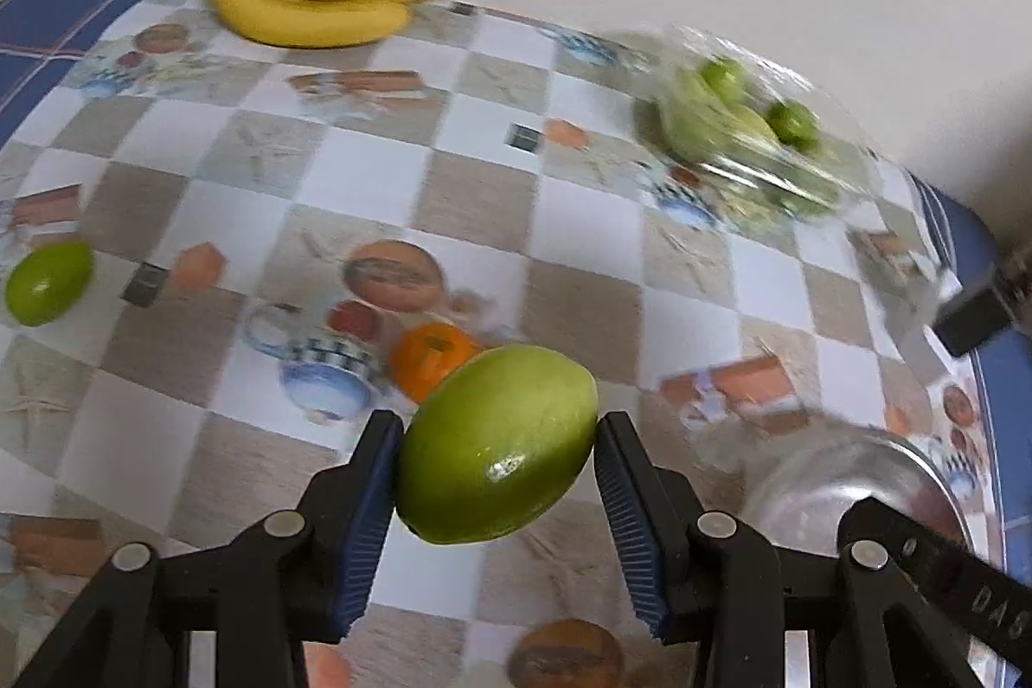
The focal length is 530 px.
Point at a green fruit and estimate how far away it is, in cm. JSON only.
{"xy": [497, 443], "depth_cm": 10.0}
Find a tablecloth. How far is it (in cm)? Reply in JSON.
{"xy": [329, 157], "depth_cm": 29.9}
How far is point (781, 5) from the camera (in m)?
0.38
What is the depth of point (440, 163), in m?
0.31
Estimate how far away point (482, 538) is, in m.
0.11
